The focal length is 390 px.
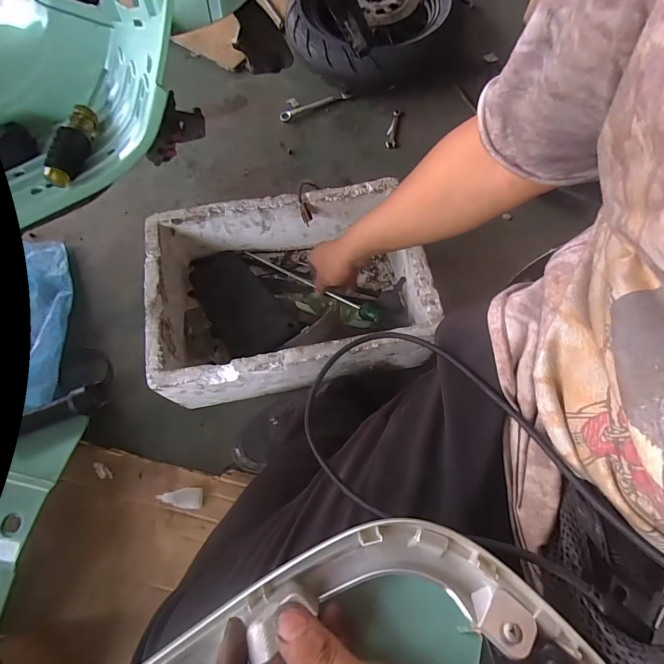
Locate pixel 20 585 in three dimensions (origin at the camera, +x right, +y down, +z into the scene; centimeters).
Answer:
(-45.5, 37.0, 56.7)

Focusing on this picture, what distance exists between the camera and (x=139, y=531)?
61.9 cm

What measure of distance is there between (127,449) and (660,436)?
71.1 cm

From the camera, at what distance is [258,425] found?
638mm

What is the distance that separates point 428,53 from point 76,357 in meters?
1.04

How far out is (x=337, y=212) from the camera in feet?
2.35

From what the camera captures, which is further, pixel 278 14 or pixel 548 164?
pixel 278 14

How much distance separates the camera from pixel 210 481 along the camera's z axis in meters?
0.65

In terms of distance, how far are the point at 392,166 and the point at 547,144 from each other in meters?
0.63

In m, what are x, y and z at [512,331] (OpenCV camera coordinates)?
(0.142, -0.001, 0.305)

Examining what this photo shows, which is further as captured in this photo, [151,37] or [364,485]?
[151,37]

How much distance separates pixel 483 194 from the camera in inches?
14.96

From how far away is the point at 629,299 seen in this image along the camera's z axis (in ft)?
0.68

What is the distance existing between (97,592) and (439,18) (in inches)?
52.70

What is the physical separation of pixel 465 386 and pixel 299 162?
75.9 cm

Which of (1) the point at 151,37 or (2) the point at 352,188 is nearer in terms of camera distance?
(1) the point at 151,37

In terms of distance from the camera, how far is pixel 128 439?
668mm

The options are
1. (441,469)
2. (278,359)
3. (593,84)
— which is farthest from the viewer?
(278,359)

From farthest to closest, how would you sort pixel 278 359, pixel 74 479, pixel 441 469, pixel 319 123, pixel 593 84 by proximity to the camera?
pixel 319 123, pixel 74 479, pixel 278 359, pixel 441 469, pixel 593 84

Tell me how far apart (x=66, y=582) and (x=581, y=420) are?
0.72 m

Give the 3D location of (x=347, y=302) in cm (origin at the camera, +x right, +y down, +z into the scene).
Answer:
(2.7, -5.3, 69.8)

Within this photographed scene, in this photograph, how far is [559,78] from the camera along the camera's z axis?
23.7 cm

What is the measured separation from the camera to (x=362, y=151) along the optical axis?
898 millimetres
